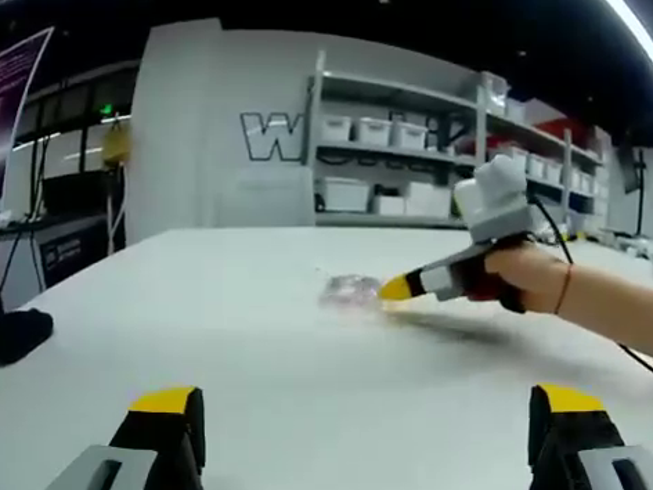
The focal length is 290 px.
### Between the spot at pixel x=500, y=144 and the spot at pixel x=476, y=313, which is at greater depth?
Of the spot at pixel x=500, y=144 and the spot at pixel x=476, y=313, the more remote from the camera is the spot at pixel x=500, y=144.

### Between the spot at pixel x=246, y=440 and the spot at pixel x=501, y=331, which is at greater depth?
Of the spot at pixel x=246, y=440 and the spot at pixel x=501, y=331, the more remote from the camera is the spot at pixel x=501, y=331.

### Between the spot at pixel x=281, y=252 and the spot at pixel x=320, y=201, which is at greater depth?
Of the spot at pixel x=281, y=252 and the spot at pixel x=320, y=201, the more remote from the camera is the spot at pixel x=320, y=201.

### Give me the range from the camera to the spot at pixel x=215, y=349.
From where the picture was taken, the spot at pixel x=215, y=349 is about 23.7 cm away.

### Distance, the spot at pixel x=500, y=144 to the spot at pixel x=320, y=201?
The segment joining the spot at pixel x=500, y=144 and the spot at pixel x=320, y=201 has a length of 211.0 cm.

